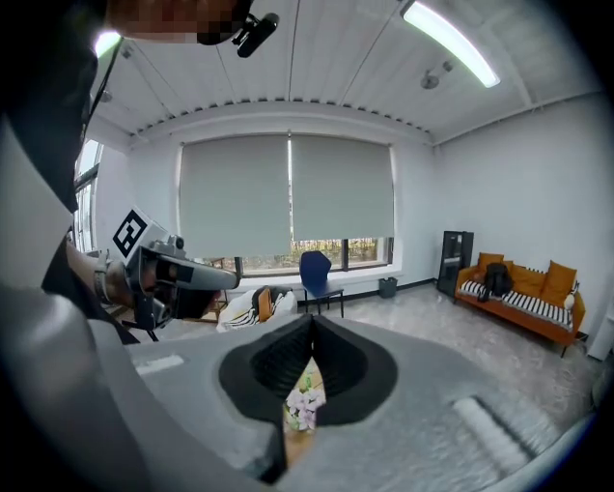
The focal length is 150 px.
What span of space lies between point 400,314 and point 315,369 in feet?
5.283

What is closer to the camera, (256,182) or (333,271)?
(256,182)

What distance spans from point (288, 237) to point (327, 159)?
1363mm

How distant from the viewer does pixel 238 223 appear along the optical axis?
2030 millimetres

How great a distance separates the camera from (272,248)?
2.137 meters

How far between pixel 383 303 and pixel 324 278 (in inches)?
41.04

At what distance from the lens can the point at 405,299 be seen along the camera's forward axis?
2006 mm

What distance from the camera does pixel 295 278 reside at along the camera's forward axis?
2.205m

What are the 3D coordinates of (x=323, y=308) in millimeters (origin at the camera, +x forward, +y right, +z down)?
(2045, 247, 929)

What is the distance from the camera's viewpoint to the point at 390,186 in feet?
7.395

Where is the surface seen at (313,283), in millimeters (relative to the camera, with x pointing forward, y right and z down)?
(1868, 81, 494)

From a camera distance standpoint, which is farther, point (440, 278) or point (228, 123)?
point (440, 278)

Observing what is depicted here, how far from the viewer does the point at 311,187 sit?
2.092 metres

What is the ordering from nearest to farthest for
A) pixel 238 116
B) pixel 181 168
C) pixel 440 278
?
pixel 238 116, pixel 181 168, pixel 440 278

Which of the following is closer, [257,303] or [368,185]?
[257,303]

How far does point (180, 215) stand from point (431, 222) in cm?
444.5

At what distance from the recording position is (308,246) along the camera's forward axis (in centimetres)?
232.8

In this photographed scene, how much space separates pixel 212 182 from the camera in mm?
1899

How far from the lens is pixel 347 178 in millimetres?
2141

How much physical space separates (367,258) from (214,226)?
104.40 inches

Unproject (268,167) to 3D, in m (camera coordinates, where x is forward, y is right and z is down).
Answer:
(1.976, -0.573, -1.165)

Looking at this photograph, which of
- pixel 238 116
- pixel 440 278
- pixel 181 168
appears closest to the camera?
pixel 238 116

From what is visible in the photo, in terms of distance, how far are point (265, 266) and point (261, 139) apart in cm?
201.2
